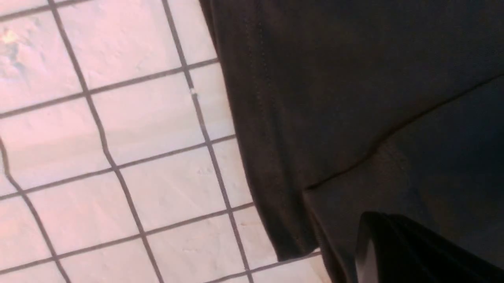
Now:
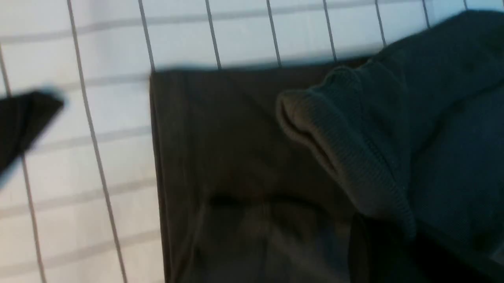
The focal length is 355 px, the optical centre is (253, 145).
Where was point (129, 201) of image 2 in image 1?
out of view
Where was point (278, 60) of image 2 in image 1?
out of view
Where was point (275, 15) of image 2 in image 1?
out of view
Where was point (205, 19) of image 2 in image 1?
out of view
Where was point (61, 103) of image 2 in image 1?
out of view
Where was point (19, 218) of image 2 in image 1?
out of view
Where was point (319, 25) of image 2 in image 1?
out of view
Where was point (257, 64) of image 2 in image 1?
out of view
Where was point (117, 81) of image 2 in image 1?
out of view
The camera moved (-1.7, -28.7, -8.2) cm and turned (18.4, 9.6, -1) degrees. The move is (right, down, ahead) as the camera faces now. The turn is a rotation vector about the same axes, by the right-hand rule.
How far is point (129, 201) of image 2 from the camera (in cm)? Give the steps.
Match in image 1: out of view, so can't triangulate
Estimated depth: about 24.2 cm
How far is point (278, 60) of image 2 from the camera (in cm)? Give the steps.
Match in image 1: out of view, so can't triangulate
Estimated depth: about 27.0 cm
